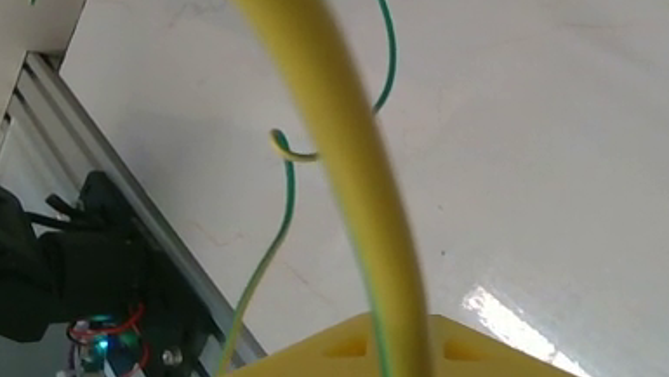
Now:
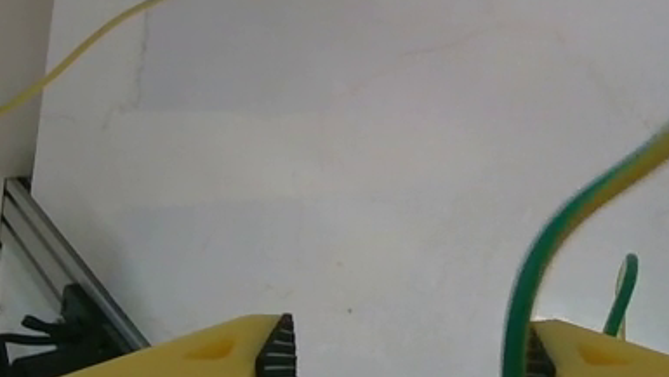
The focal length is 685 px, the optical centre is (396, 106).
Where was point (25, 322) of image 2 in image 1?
[50, 201]
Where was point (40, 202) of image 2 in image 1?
[70, 85]
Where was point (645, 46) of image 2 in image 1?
out of view
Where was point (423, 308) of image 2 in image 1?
[529, 270]
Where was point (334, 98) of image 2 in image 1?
[470, 54]
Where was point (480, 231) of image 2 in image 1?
[612, 211]
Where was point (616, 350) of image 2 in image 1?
on the gripper
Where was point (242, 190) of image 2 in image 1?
hidden
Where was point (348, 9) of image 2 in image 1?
out of view
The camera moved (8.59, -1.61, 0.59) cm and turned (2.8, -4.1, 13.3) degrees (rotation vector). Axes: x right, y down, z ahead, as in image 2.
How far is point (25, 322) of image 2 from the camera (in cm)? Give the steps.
Match in image 1: (50, 201)
Lens distortion: small
With the camera's turn undone = (50, 201) rotated by (-2.8, 4.1, -13.3) degrees = (140, 302)
Parallax in x = 140 - 25 = 115 px
Pixels from centre = 140 - 396 = -256 px
Depth = (focal length × move right - pixels from centre × move ahead) / parallax = (685 × 8.59 - (-256) × 0.59) / 115 = (5884.15 - (-151.04)) / 115 = 6035.19 / 115 = 52.5 cm
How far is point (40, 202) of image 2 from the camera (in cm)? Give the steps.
Match in image 1: (70, 85)
Lens distortion: small
With the camera's turn undone = (70, 85) rotated by (-2.8, 4.1, -13.3) degrees = (135, 186)
Parallax in x = 135 - 40 = 95 px
Pixels from centre = 135 - 396 = -261 px
Depth = (focal length × move right - pixels from centre × move ahead) / parallax = (685 × 8.59 - (-261) × 0.59) / 95 = (5884.15 - (-153.99)) / 95 = 6038.14 / 95 = 63.6 cm
